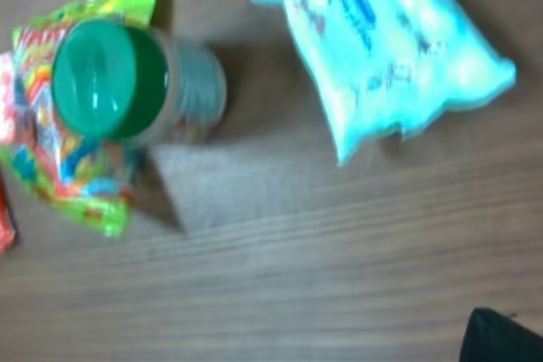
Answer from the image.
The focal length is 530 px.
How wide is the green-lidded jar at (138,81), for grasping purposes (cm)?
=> About 5.9 cm across.
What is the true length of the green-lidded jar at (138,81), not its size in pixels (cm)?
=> around 9.9 cm
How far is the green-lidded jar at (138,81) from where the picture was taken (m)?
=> 0.257 m, roughly.
